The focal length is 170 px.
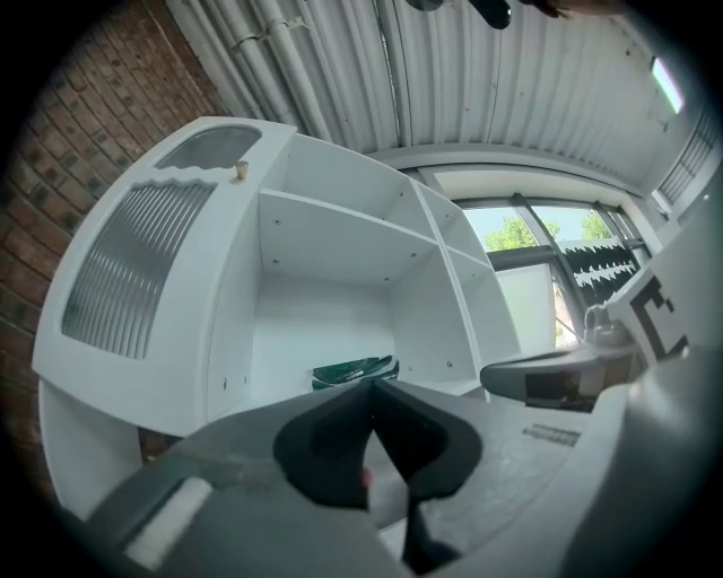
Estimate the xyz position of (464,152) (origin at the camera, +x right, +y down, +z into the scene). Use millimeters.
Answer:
(779, -1084, 997)

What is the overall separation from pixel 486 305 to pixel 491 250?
3.173 feet

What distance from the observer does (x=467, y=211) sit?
1321 mm

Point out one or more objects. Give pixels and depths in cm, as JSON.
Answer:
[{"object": "white cabinet", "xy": [329, 271], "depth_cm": 43.8}]

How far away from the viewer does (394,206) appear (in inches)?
22.59

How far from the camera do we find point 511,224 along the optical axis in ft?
3.937

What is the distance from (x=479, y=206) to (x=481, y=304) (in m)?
1.280

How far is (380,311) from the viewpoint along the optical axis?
51.1 centimetres

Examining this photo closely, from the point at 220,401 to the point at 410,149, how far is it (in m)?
1.670

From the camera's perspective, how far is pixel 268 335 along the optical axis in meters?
0.350

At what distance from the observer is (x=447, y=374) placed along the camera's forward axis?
12.36 inches

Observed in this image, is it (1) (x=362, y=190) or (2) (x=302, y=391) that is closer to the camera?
(2) (x=302, y=391)

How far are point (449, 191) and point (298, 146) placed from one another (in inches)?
51.85

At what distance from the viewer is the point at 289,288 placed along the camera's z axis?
41.8 centimetres

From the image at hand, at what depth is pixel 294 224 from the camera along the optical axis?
0.933 feet

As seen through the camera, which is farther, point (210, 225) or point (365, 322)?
point (365, 322)

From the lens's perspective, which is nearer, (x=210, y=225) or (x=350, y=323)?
(x=210, y=225)

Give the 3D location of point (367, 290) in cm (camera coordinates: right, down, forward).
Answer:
(0.9, -0.3, 52.2)
